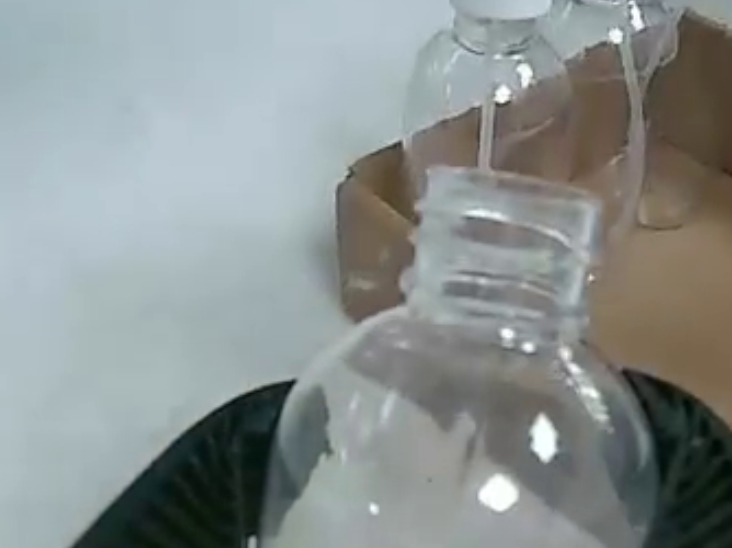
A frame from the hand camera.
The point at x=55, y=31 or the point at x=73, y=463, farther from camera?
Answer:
I'd go with the point at x=55, y=31.
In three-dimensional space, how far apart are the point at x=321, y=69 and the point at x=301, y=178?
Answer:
Around 81 millimeters, point to point.
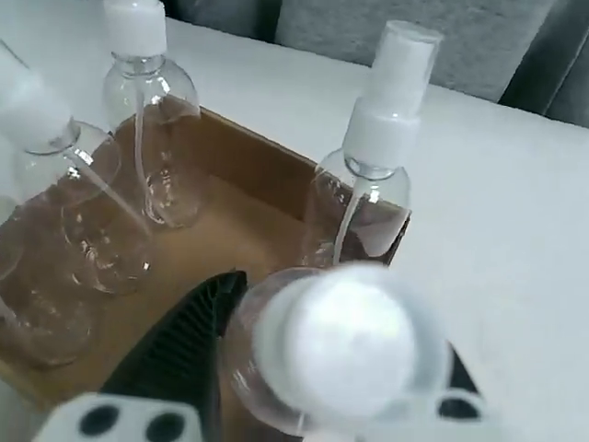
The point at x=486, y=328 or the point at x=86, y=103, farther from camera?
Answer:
I'd go with the point at x=86, y=103.
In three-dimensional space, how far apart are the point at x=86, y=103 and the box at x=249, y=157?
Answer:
Around 155 millimeters, point to point.
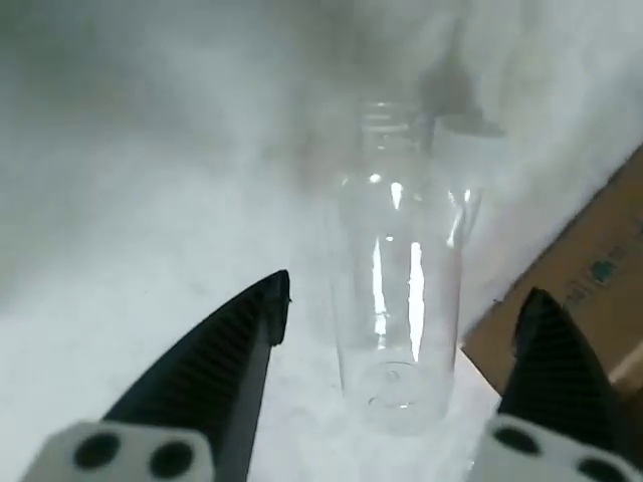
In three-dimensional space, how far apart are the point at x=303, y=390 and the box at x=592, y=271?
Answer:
Around 132 millimeters, point to point.
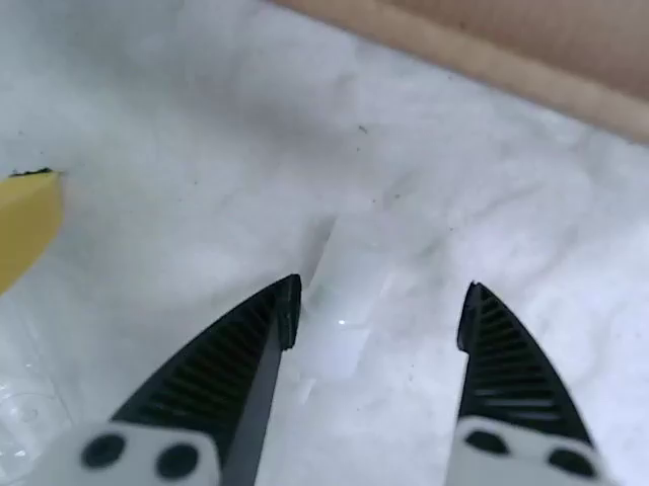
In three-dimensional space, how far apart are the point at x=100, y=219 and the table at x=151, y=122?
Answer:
Around 34 millimeters, point to point.
